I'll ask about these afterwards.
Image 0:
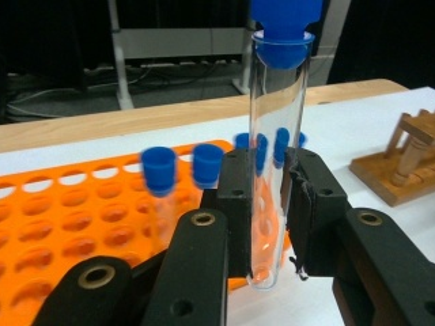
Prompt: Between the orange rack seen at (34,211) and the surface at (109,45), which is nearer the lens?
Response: Of the orange rack seen at (34,211) and the surface at (109,45), the one nearer the lens is the orange rack seen at (34,211).

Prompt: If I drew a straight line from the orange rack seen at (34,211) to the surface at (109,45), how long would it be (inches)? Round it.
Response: The distance of the orange rack seen at (34,211) from the surface at (109,45) is about 81 in.

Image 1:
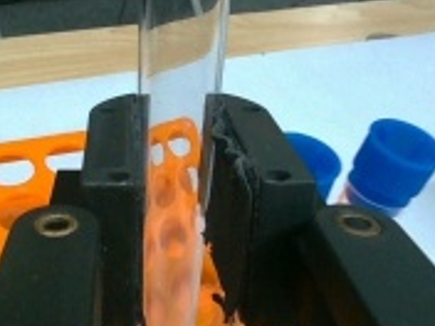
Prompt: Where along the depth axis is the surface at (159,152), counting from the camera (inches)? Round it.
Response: In this image, the depth of the surface at (159,152) is roughly 3 in.

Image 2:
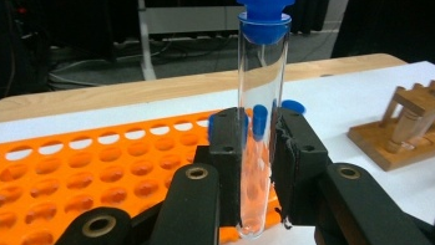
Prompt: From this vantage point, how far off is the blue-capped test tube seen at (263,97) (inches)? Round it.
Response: The estimated depth of the blue-capped test tube seen at (263,97) from the camera is 3 in.

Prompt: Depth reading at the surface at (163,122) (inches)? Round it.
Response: As far as I can tell, the surface at (163,122) is 11 in from the camera.

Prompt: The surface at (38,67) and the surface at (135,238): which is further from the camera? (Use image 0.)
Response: Looking at the surface at (38,67) and the surface at (135,238), the one further back is the surface at (38,67).

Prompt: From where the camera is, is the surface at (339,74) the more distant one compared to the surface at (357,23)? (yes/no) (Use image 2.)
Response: no

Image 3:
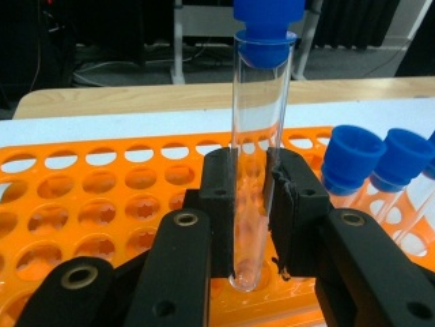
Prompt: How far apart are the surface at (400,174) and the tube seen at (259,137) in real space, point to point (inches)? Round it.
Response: Measured in 3D, the distance from the surface at (400,174) to the tube seen at (259,137) is 2 in.

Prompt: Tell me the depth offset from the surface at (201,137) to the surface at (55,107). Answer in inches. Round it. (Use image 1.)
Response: With the surface at (201,137) set to zero depth, the surface at (55,107) sits at 9 in.

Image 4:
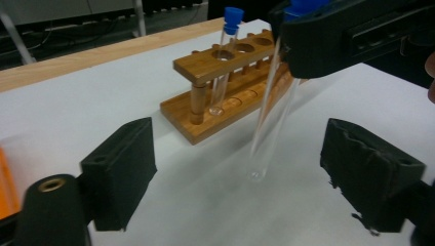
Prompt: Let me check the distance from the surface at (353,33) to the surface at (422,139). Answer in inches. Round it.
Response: Going straight from the surface at (353,33) to the surface at (422,139) covers 12 in.

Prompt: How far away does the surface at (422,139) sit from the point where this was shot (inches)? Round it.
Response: The camera sees the surface at (422,139) at a depth of 11 in.

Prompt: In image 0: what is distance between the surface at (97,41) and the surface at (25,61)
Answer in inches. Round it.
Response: In the real scene, the surface at (97,41) and the surface at (25,61) are separated by 18 in, point to point.

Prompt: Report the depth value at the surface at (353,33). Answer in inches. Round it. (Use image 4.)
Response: The range from the camera to the surface at (353,33) is 3 in.

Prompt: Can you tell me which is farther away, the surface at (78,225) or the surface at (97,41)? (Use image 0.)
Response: As for the surface at (78,225) and the surface at (97,41), the farther away is the surface at (97,41).

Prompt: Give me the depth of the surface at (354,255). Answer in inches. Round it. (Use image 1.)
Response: In camera coordinates, the surface at (354,255) has a depth of 3 in.

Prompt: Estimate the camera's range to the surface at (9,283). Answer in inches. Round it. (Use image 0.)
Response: The distance between the lens and the surface at (9,283) is 6 in.

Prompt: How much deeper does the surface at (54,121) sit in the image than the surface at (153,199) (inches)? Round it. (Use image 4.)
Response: The front-to-back separation from the surface at (153,199) back to the surface at (54,121) is 2 in.

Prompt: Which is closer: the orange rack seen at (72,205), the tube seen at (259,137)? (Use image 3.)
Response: For the orange rack seen at (72,205) versus the tube seen at (259,137), closer to the camera is the tube.

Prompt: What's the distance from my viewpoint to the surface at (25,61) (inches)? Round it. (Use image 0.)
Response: The photo places the surface at (25,61) at a depth of 65 in.

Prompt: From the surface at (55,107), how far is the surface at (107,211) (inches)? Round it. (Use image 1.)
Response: The straight-line distance between the surface at (55,107) and the surface at (107,211) is 10 in.

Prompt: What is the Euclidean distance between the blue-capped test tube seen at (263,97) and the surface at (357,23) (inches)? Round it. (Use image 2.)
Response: Straight-line distance, the blue-capped test tube seen at (263,97) to the surface at (357,23): 61 in.

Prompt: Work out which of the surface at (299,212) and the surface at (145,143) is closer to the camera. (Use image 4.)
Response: For the surface at (299,212) versus the surface at (145,143), closer to the camera is the surface at (145,143).

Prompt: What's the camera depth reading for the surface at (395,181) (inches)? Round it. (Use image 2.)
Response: Along the camera's viewing axis, the surface at (395,181) is 11 in out.

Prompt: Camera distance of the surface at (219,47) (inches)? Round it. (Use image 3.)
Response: From the lens, the surface at (219,47) is about 84 in away.

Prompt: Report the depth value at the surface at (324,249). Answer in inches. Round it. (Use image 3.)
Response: The photo places the surface at (324,249) at a depth of 3 in.

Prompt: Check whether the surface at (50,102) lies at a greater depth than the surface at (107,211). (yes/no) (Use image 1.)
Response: yes

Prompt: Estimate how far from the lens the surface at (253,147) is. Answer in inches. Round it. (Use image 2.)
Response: The camera sees the surface at (253,147) at a depth of 3 in.

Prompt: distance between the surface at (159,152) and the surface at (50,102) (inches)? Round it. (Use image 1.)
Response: The distance of the surface at (159,152) from the surface at (50,102) is about 10 in.

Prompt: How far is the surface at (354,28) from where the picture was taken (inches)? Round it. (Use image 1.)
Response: The surface at (354,28) is at a depth of 20 in.

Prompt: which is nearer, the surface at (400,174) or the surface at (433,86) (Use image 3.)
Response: Measured from the camera, the closer of the surface at (400,174) and the surface at (433,86) is the surface at (400,174).

